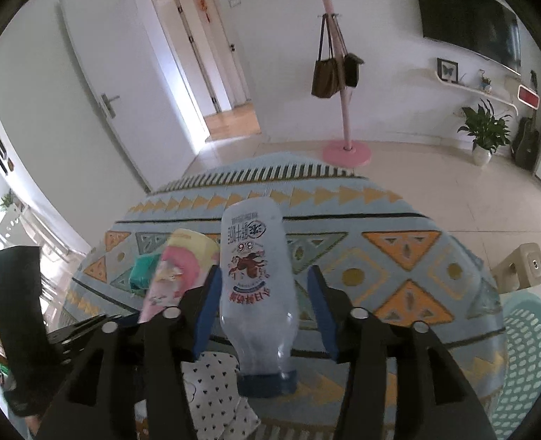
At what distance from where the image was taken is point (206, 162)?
76.28 inches

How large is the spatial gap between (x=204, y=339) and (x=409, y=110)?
1.80 m

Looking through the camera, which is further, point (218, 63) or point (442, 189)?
point (218, 63)

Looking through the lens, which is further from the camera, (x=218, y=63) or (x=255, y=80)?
(x=218, y=63)

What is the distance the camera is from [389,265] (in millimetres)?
164

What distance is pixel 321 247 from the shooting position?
0.20 metres

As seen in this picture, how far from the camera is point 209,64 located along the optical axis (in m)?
2.40

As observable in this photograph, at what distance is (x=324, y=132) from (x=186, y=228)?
1.60m

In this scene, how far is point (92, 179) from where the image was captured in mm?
1062

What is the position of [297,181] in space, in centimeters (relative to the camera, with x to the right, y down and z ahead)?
(3.3, -4.7, 26.0)

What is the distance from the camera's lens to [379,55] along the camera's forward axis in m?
1.01

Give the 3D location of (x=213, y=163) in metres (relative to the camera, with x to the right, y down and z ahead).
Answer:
(-0.520, -0.513, 1.893)

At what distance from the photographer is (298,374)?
0.13 m

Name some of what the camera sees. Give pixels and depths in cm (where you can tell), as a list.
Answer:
- blue cap [267, 384]: 10.2 cm
- mint-green mesh basket [524, 360]
- rug [390, 237]: 18.1 cm
- beige stool [521, 269]
- pink coat stand [345, 146]: 146.4 cm
- white dotted paper wrapper [218, 396]: 12.8 cm

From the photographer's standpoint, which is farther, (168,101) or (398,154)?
(168,101)

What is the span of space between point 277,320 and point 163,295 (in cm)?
9.1

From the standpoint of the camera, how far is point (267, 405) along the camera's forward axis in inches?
4.65

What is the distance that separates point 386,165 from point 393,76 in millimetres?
666
